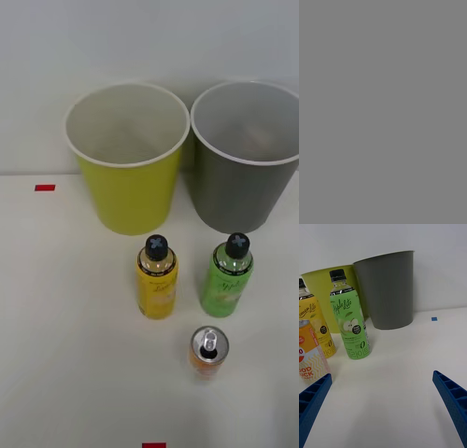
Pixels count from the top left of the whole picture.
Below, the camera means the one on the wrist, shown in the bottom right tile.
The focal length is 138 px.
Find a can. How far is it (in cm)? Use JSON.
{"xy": [308, 358], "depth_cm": 23.1}
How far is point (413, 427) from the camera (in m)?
0.176
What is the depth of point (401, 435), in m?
0.170
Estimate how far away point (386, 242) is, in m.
0.511
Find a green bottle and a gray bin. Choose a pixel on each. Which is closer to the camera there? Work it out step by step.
Green bottle: at (351, 324), depth ≈ 30.3 cm
Gray bin: at (388, 292), depth ≈ 41.8 cm
Compare the depths: 30.3 < 41.8
Closer to the camera: green bottle
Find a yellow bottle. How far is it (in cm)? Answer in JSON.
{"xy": [316, 327], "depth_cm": 33.7}
